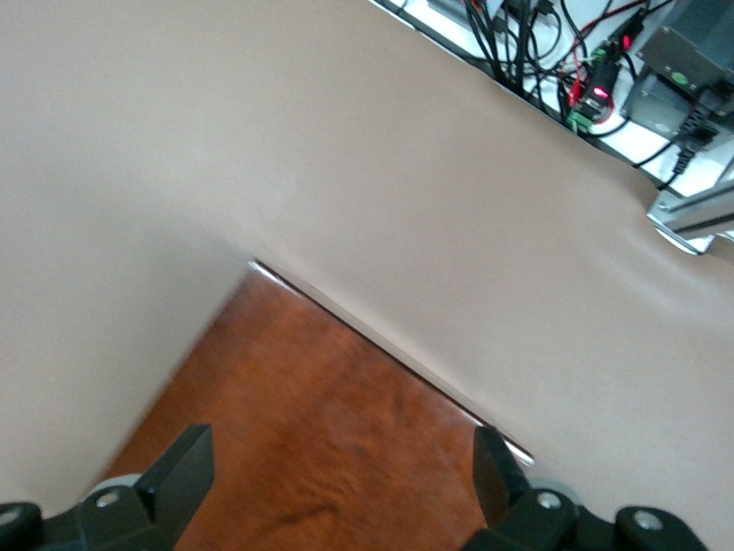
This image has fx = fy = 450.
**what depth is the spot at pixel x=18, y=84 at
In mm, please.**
Along the camera's viewing axis, the spot at pixel x=18, y=84 is 587 millimeters out.

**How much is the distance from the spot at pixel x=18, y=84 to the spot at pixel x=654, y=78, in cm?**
Between the spot at pixel x=18, y=84 and the spot at pixel x=654, y=78, the distance is 81.0 centimeters.

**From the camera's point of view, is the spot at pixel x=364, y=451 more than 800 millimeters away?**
Nope

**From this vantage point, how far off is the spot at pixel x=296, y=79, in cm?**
In this image, the depth of the spot at pixel x=296, y=79 is roughly 57.6 centimeters.

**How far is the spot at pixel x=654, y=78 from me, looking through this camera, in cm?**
The spot at pixel x=654, y=78 sits 52.7 centimeters from the camera.

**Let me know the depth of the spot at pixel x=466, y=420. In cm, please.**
The camera sees the spot at pixel x=466, y=420 at a depth of 32.9 centimeters.

